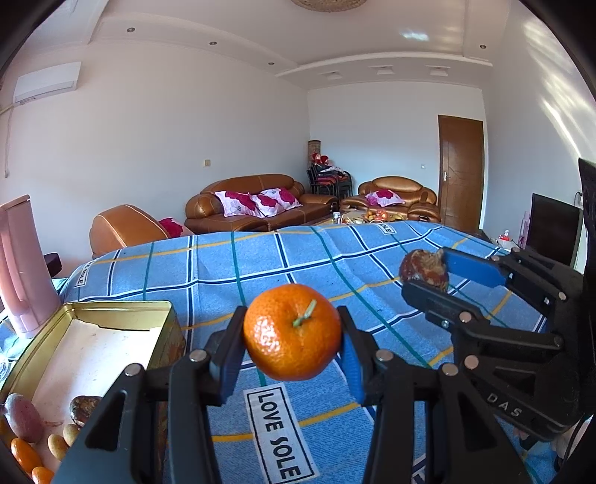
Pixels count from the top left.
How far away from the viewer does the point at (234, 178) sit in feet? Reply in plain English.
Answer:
Roughly 9.3 feet from the viewpoint.
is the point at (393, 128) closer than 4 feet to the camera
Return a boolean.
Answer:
False
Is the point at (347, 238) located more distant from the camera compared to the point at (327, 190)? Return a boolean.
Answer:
False
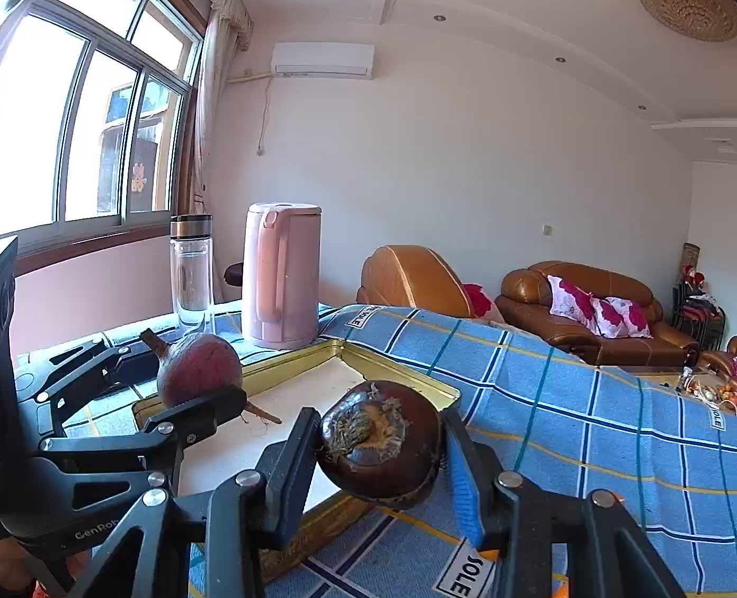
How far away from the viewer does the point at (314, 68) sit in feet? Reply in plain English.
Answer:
Roughly 6.7 feet from the viewpoint.
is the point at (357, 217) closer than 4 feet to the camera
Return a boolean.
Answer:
False
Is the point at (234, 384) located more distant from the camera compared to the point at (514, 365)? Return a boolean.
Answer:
False
